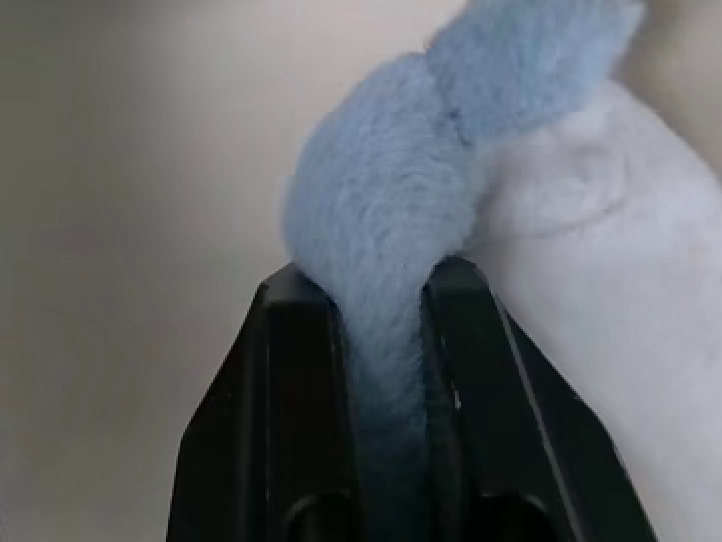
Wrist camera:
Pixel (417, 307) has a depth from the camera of 8.1cm.
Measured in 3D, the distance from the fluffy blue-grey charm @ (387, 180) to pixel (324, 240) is 0.9cm.
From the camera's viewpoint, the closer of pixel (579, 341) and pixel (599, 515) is pixel (599, 515).
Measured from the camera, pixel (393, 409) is 7.9cm away.
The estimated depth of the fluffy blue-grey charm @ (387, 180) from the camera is 8.4cm.
